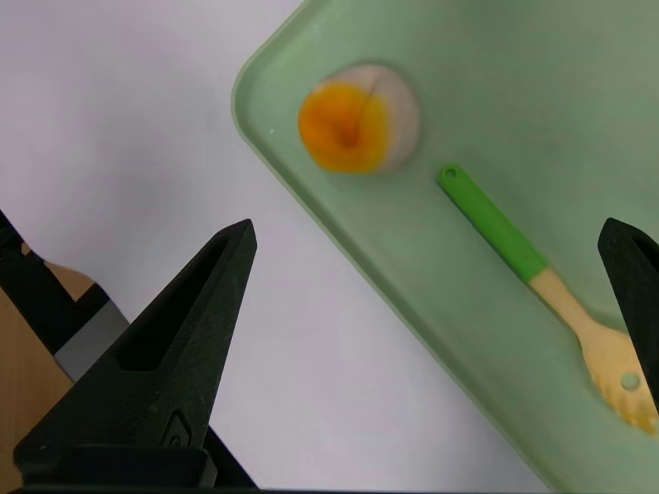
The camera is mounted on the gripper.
To keep the part of the green tray at (x=625, y=110) in the shot while discarding one half, right or left, which half goes?
A: left
B: right
A: left
If we cropped this photo down to only its left half, would the part of the green tray at (x=625, y=110) still be in it?
A: no
B: yes
A: no
